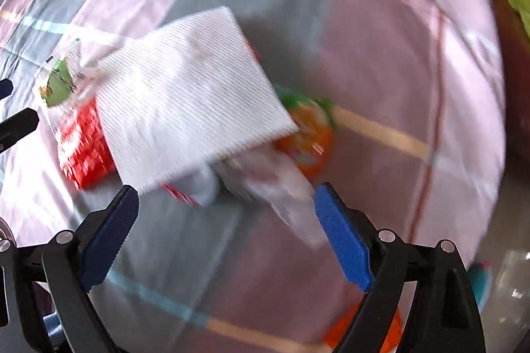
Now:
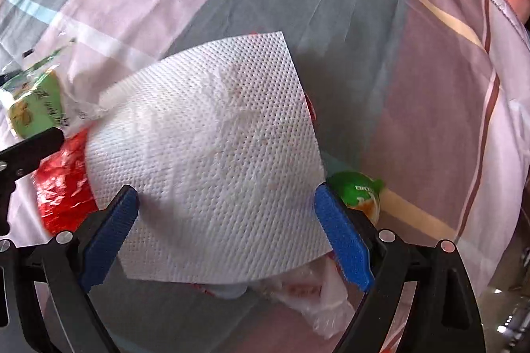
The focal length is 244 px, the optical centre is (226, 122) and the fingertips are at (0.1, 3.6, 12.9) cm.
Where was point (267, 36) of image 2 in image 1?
[216, 10]
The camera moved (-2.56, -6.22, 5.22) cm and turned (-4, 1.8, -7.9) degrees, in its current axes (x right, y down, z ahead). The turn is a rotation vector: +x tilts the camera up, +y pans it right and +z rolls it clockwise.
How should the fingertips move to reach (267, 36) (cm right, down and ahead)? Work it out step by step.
Match in image 1: (216, 10)
Lens distortion: too large to triangulate
Depth by eye ~ 14.8 cm
Right of the camera ~ 2.6 cm
Down from the camera ~ -5.5 cm
Offset = (right, down, depth) - fingertips = (2.6, -5.5, 14.8) - (0.1, 3.6, 12.9) = (2.5, -9.1, 1.9) cm
Between the fingers? no
